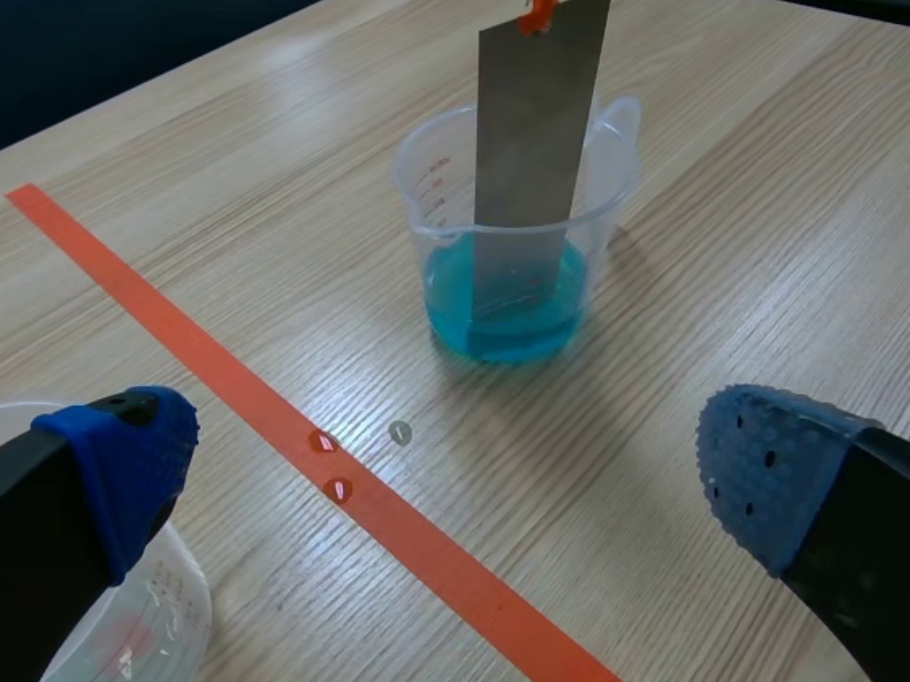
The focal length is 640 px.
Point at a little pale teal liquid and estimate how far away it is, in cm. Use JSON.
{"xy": [534, 320], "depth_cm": 26.7}
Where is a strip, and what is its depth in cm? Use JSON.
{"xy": [548, 656], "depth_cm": 21.2}
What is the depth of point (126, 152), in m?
0.447
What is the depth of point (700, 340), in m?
0.292
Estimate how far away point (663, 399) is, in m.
0.273
